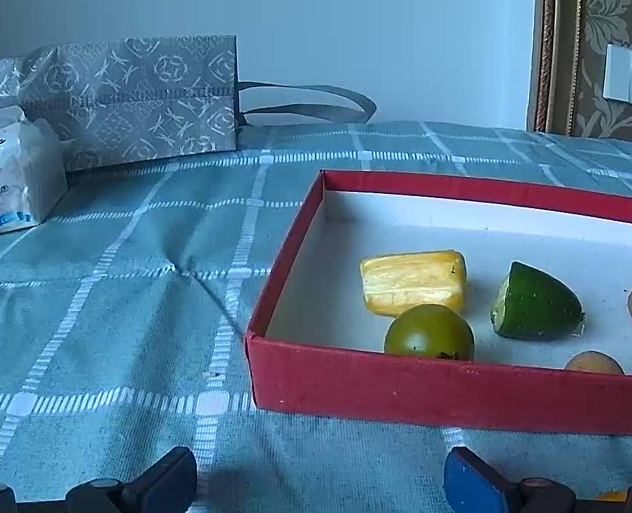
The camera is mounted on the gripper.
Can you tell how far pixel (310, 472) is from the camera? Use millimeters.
about 157 millimeters
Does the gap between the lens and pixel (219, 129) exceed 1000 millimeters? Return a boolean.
false
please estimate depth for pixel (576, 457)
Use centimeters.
about 15.5 centimeters
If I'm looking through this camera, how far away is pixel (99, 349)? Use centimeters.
about 21.7 centimeters
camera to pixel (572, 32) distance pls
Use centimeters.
about 63.1 centimeters
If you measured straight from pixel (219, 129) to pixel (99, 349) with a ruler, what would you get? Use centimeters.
about 30.2 centimeters
